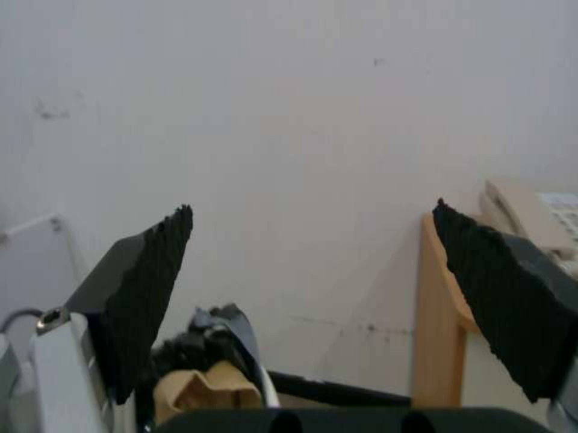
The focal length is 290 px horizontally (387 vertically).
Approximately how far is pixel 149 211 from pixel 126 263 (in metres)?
0.870

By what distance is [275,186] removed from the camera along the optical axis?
2.449ft

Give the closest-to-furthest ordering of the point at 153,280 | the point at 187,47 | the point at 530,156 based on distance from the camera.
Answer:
the point at 153,280 < the point at 530,156 < the point at 187,47

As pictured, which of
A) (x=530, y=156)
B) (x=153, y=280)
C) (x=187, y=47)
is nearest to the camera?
(x=153, y=280)

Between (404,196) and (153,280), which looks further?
(404,196)

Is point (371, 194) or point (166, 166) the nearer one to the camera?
point (371, 194)

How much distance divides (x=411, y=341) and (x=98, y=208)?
961 millimetres

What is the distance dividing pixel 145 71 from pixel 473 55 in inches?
30.19

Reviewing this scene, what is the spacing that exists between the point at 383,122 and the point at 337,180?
0.461 feet

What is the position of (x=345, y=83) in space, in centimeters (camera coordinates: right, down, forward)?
(12.3, -22.0, 64.7)

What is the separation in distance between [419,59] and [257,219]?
466 mm

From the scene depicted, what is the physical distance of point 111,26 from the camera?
0.769 metres

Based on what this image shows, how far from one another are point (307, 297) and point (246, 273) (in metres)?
0.179

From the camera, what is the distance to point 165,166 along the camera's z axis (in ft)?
2.687

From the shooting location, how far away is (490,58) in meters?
0.570

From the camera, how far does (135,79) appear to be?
2.570 ft

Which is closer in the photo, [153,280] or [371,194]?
[153,280]

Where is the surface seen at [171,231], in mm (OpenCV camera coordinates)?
(-42, 4, 106)

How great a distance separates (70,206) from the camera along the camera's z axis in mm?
949

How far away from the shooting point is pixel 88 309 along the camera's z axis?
2.76 inches

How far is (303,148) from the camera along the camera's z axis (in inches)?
27.80

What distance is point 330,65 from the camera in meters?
0.646

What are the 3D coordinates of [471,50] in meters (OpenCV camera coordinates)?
(0.356, -0.245, 0.574)
